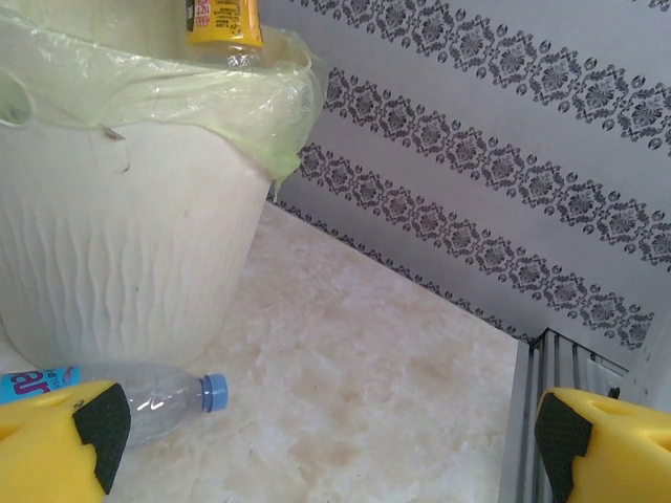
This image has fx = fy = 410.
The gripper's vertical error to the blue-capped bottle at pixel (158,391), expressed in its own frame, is 18.7 cm down.
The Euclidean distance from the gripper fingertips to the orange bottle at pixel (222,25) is 31.8 cm.
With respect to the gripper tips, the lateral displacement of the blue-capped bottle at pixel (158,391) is 14.8 cm to the left.
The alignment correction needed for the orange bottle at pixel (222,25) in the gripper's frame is 8.5 cm to the left and 9.3 cm up.
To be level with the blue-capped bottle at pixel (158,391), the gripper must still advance 19.4 cm.
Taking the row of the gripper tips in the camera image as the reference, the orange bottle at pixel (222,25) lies above it.
